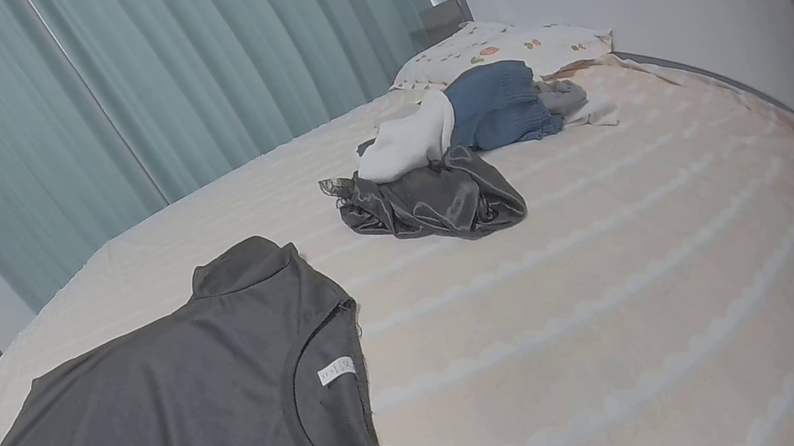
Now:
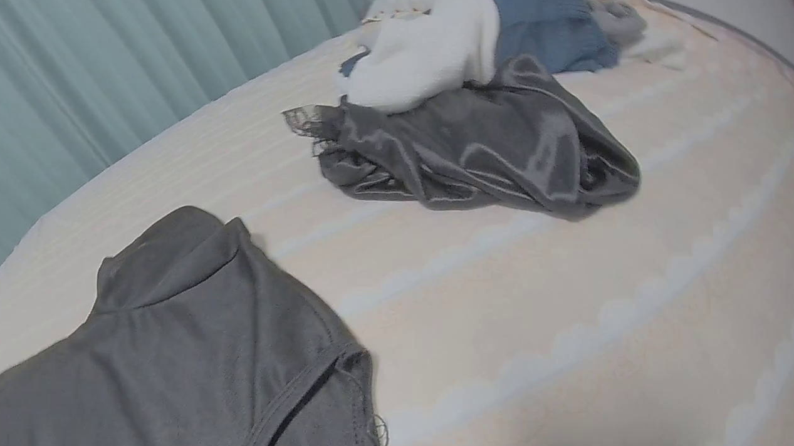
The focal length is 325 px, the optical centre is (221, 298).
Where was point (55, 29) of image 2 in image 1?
[129, 81]
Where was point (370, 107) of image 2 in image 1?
[369, 180]
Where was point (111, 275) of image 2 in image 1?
[204, 276]
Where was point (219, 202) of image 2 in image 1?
[277, 234]
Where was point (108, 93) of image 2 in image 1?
[171, 140]
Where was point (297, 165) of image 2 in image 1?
[327, 213]
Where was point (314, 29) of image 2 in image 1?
[349, 90]
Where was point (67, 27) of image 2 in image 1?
[139, 80]
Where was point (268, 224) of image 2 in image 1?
[307, 248]
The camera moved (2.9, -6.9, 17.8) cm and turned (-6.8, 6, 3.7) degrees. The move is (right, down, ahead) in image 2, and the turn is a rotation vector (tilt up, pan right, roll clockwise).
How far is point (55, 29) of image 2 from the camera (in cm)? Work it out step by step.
Same point in image 1: (129, 81)
Lens distortion: too large to triangulate
Depth by eye ≈ 102.5 cm
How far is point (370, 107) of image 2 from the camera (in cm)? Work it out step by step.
Same point in image 1: (369, 180)
Lens distortion: too large to triangulate
Depth by eye ≈ 22.0 cm
